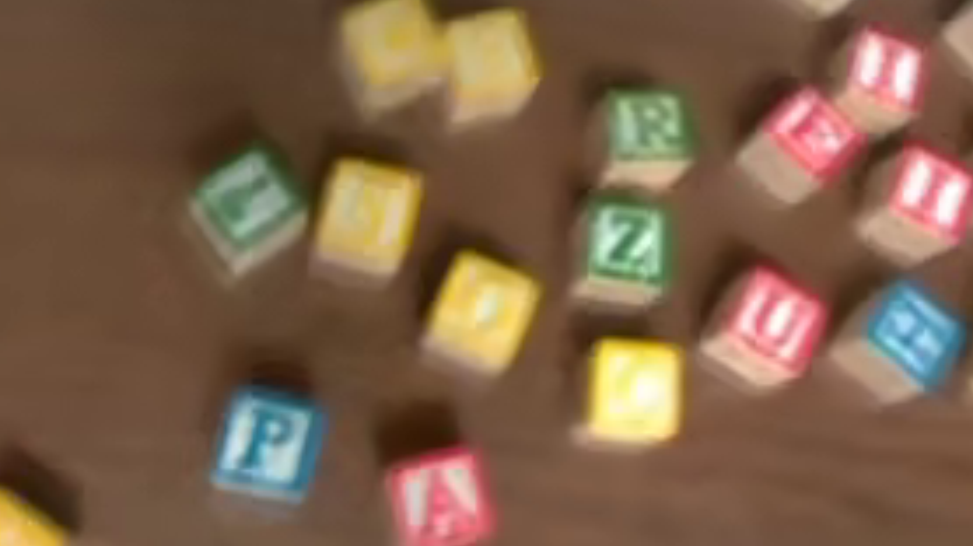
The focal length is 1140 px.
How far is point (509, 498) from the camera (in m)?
0.397
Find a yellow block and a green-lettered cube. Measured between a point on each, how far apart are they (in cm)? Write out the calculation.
Yellow block: pixel (635, 362), depth ≈ 38.9 cm
Green-lettered cube: pixel (246, 204), depth ≈ 38.5 cm
Offset across the image ≈ 14.2 cm
Depth offset = 38.9 - 38.5 = 0.4 cm
Distance = √(offset across the image² + depth offset²) = √(14.2² + 0.4²) = 14.2 cm
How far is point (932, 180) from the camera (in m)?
0.433
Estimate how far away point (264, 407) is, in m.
0.364
